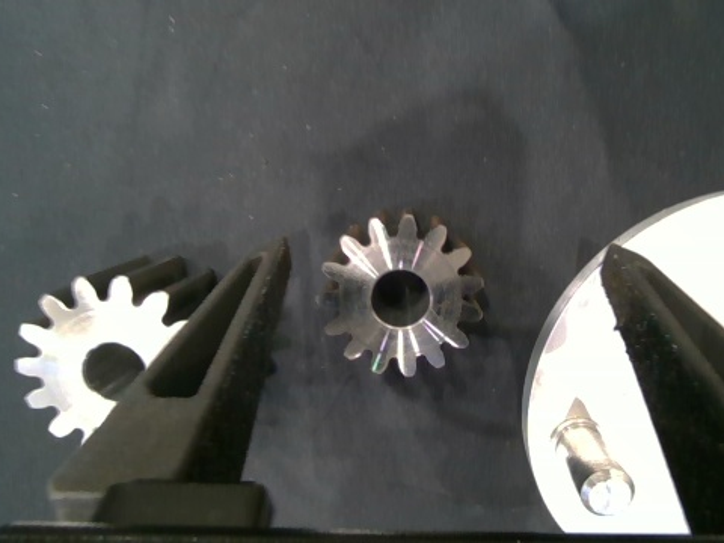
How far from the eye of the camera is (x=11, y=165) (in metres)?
0.149

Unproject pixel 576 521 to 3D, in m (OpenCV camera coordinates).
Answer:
(0.071, 0.082, 0.155)

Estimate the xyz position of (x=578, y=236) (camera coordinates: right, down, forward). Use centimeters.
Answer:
(6.4, -1.1, 14.0)

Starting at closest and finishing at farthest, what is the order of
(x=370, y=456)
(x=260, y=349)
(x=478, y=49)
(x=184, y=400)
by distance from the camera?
1. (x=184, y=400)
2. (x=260, y=349)
3. (x=478, y=49)
4. (x=370, y=456)

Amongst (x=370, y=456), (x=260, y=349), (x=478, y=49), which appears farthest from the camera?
(x=370, y=456)

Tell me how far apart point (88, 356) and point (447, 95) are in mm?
116

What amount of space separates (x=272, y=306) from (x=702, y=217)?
0.121 meters

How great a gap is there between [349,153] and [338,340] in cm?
5.6

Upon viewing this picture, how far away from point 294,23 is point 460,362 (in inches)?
4.30

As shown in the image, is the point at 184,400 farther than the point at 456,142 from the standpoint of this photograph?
No

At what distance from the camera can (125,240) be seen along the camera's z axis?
0.151 metres

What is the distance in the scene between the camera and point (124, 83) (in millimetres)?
142

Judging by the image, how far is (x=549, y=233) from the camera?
0.141m

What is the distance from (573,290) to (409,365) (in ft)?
0.180

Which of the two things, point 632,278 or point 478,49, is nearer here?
point 632,278

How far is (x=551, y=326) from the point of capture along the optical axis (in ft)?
0.467

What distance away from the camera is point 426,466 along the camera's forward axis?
0.523 feet

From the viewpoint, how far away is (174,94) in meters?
0.141

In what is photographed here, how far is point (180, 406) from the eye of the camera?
77 mm

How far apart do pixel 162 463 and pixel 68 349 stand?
0.075 m

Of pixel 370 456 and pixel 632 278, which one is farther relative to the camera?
pixel 370 456

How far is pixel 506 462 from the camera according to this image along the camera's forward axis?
157mm

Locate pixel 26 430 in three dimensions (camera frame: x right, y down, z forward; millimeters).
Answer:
(-108, 51, 167)
